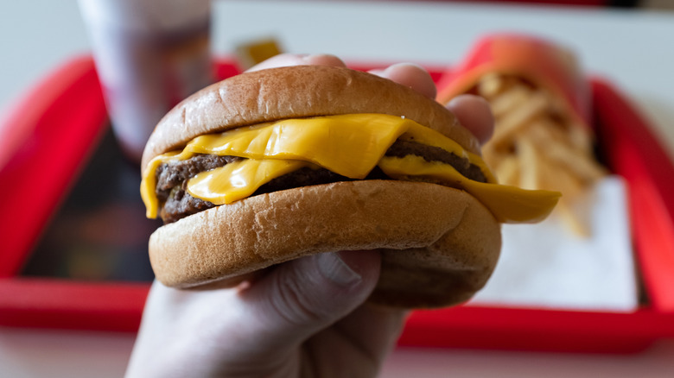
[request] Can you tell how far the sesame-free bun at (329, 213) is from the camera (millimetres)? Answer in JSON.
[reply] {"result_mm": 209}
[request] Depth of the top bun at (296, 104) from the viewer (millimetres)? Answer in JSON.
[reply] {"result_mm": 218}
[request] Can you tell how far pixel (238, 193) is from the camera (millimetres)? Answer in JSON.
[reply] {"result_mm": 216}
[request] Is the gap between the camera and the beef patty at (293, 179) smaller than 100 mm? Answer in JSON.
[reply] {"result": false}
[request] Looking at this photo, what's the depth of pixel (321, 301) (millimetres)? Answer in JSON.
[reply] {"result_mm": 255}
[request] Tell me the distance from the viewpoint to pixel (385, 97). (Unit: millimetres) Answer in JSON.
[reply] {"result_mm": 223}
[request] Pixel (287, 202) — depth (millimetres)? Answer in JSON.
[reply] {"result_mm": 211}
